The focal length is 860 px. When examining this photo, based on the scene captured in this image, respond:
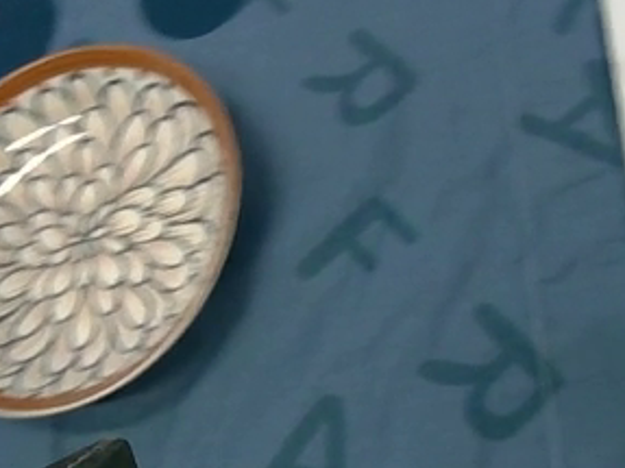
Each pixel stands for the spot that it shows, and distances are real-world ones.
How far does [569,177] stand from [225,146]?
0.547 ft

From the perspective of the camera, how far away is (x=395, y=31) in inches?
18.33

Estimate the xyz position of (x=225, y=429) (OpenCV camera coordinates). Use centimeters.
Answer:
(-4.1, 9.3, 40.5)

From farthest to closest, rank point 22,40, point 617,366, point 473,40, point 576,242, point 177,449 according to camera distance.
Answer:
point 22,40, point 473,40, point 177,449, point 576,242, point 617,366

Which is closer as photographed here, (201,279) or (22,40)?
(201,279)

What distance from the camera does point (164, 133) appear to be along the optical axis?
0.478m

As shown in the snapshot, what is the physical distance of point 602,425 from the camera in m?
0.346

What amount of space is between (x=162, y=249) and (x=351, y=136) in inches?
4.46

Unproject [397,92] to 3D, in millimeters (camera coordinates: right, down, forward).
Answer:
(44, -72, 449)

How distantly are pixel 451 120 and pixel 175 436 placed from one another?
0.674 feet

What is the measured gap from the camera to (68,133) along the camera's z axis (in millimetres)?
503

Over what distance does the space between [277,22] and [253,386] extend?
0.208 m

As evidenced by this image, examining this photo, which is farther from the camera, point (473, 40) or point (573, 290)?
point (473, 40)

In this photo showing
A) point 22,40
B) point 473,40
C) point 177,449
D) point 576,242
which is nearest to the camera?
point 576,242

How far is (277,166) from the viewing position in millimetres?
456

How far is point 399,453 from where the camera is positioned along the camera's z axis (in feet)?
1.217

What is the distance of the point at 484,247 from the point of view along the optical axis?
397 millimetres

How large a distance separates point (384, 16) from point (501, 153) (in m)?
0.109

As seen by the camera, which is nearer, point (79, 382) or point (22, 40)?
point (79, 382)

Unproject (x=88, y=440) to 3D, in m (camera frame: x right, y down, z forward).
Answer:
(-0.111, 0.103, 0.428)

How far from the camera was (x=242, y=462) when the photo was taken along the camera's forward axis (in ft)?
1.297

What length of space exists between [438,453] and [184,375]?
135mm

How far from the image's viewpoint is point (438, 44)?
0.453m
